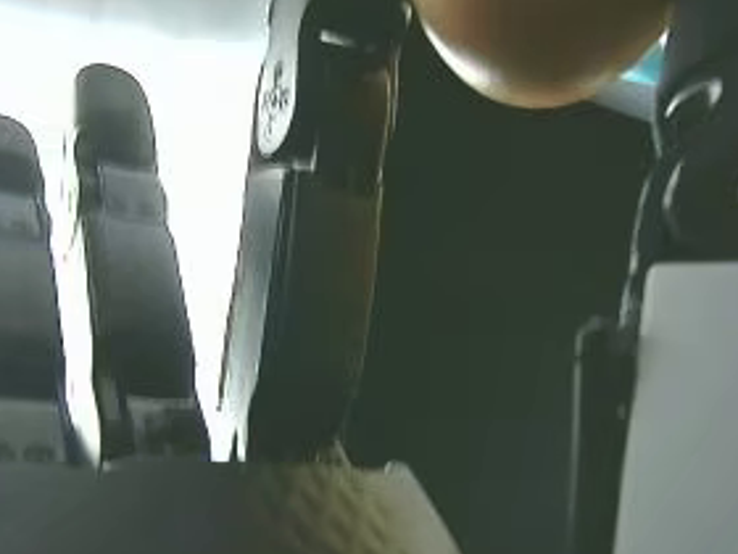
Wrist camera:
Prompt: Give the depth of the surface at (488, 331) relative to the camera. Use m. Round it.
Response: 0.72m.

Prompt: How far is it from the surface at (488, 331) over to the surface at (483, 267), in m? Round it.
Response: Roughly 0.05m in a straight line.

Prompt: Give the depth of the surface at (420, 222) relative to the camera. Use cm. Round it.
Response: Around 74cm.

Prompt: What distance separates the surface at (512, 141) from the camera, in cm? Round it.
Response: It's roughly 77cm from the lens.

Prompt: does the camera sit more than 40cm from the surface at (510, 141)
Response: Yes

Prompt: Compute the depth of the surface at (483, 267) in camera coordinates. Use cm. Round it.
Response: 74cm from the camera.

